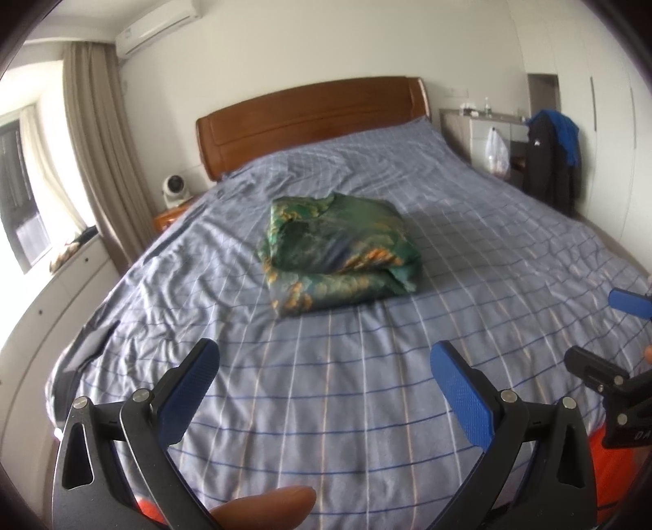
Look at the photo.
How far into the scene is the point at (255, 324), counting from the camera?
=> It's about 42.3 cm away.
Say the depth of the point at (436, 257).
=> 48.7 cm or so.
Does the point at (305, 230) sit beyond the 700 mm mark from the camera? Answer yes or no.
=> no
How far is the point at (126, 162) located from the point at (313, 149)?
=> Roughly 162.9 cm.
